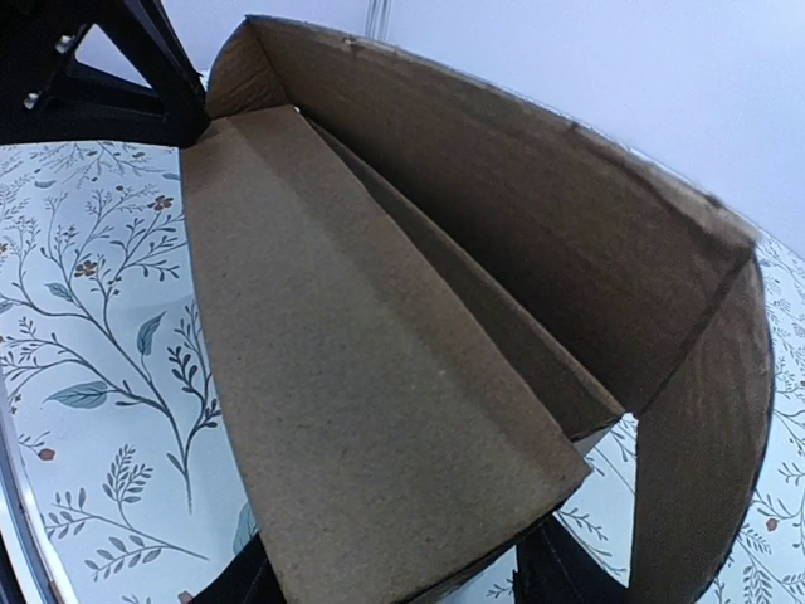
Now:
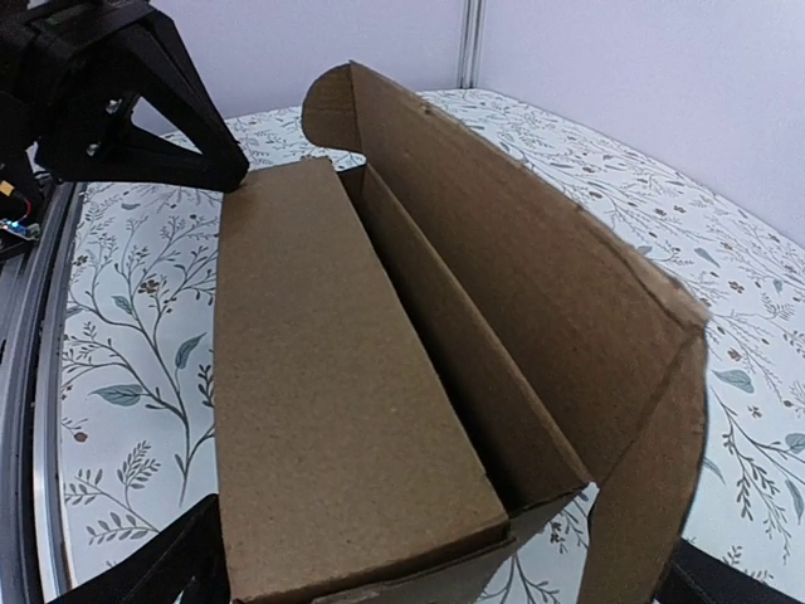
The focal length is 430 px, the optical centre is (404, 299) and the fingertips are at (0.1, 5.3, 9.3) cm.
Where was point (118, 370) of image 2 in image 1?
[73, 368]
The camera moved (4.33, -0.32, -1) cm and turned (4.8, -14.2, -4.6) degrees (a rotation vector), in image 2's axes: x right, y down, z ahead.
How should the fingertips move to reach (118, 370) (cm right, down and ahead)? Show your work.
Match in image 1: (73, 368)
Lens distortion: too large to triangulate
Estimated depth ≈ 20.1 cm
Right of the camera ≈ -15.9 cm
Down from the camera ≈ 4.0 cm
Offset = (right, down, depth) − fingertips = (-15.9, 4.0, 20.1) − (0.1, 5.3, 9.3) = (-16.0, -1.3, 10.8) cm
Between the fingers? no
